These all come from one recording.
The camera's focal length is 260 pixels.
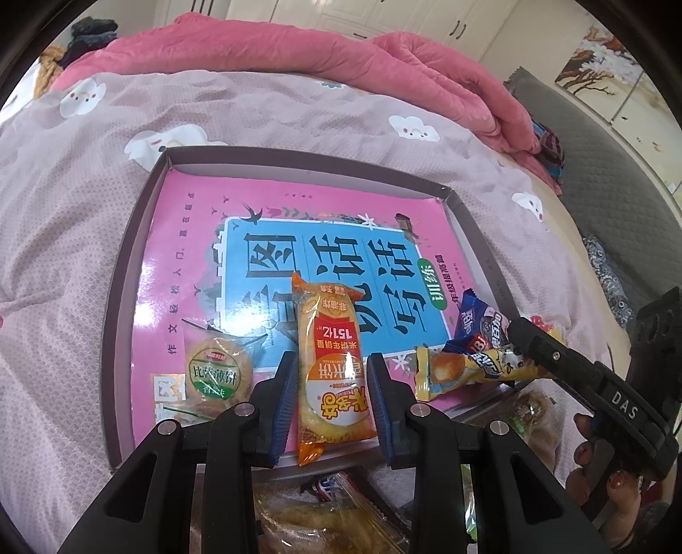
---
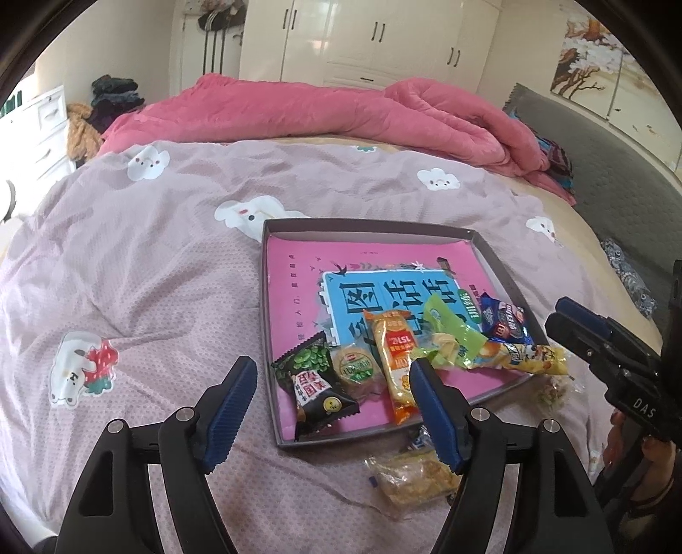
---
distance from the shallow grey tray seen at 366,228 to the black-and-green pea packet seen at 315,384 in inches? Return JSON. {"result_in": 8.4}
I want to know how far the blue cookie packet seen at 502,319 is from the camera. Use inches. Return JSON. {"result_in": 9.8}
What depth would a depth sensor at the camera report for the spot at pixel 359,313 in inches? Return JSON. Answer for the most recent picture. {"result_in": 10.1}
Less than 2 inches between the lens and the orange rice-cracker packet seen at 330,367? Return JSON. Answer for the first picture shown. {"result": false}
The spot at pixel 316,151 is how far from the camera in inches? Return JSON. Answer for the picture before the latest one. {"result_in": 10.3}
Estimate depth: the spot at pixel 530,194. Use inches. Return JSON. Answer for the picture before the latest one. {"result_in": 15.5}
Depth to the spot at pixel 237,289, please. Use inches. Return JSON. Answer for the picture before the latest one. {"result_in": 6.3}
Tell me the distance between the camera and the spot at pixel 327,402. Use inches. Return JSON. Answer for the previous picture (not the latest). {"result_in": 4.7}
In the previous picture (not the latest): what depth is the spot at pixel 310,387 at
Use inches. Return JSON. {"result_in": 4.7}
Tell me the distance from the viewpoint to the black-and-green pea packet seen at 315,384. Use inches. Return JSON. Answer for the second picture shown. {"result_in": 6.4}
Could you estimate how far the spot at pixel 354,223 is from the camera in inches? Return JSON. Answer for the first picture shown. {"result_in": 8.8}
